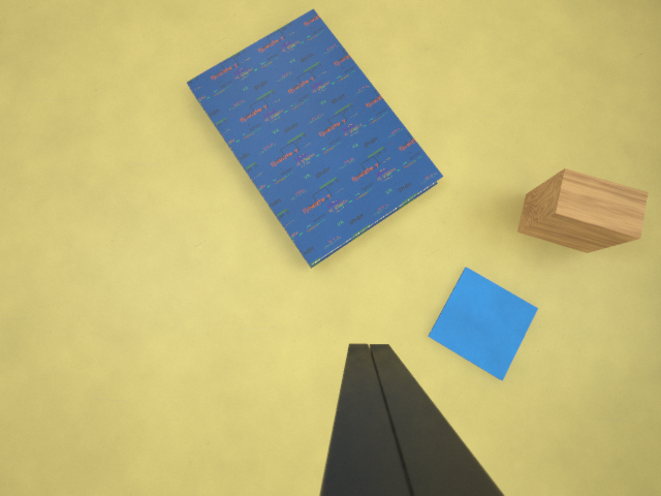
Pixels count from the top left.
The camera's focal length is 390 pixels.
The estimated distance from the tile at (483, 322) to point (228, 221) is 25.3 centimeters.
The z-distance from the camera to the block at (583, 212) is 30.6 centimeters.
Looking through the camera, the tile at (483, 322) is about 34.7 centimeters away.
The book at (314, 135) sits 36.4 centimeters from the camera.
